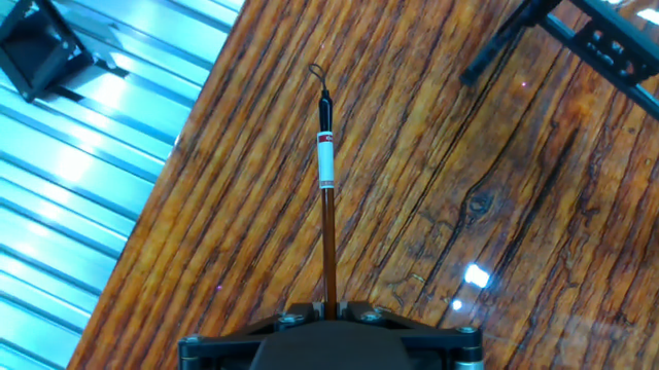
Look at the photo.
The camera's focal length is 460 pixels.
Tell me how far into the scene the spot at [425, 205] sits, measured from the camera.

The spot at [425, 205] sits about 44.4 centimeters away.

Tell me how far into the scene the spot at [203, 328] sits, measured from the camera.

The spot at [203, 328] sits about 44.1 centimeters away.

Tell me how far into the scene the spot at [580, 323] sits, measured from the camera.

The spot at [580, 323] sits about 44.2 centimeters away.

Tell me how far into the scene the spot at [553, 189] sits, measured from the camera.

The spot at [553, 189] sits about 44.4 centimeters away.

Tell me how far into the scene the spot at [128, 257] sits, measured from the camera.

The spot at [128, 257] sits about 44.2 centimeters away.

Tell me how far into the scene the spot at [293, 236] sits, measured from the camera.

The spot at [293, 236] sits about 44.3 centimeters away.

